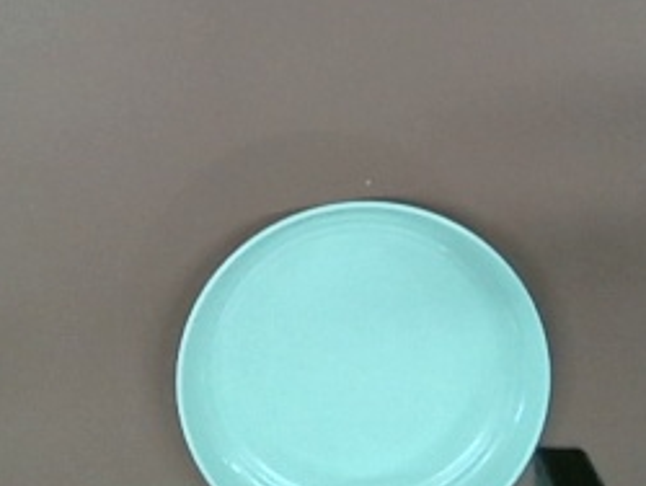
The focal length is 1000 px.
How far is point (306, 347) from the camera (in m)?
0.55
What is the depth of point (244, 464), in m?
0.55
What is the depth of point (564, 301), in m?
0.55
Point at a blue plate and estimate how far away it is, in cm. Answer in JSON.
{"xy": [363, 373], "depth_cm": 54.9}
